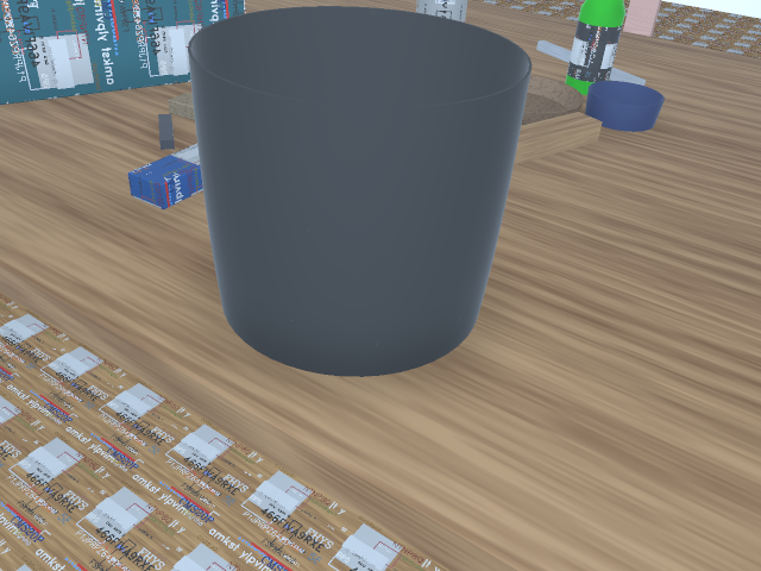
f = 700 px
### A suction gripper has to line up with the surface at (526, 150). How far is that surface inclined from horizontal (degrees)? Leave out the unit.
90

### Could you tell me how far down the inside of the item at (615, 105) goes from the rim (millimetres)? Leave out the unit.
25

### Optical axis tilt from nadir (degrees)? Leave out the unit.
56

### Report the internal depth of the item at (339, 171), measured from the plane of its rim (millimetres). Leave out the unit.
150

